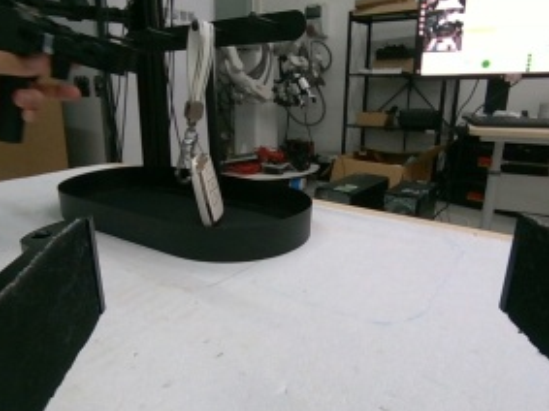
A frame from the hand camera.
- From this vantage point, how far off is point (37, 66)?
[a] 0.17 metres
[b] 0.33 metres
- b
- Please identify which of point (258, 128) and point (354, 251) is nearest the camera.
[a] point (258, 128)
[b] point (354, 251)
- b
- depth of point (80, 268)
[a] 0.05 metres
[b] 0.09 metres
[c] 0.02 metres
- b
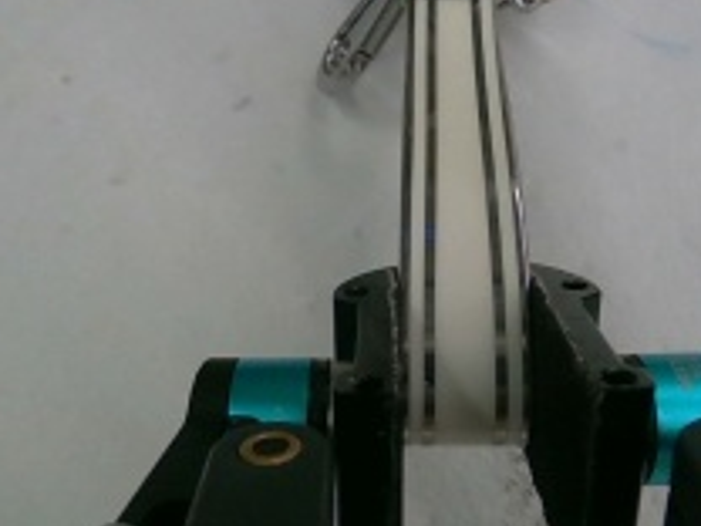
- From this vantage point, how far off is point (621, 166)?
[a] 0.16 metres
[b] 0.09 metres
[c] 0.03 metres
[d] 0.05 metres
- a
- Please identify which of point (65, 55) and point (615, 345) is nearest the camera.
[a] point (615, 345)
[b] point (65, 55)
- a
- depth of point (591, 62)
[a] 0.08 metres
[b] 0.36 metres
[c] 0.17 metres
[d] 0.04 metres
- c
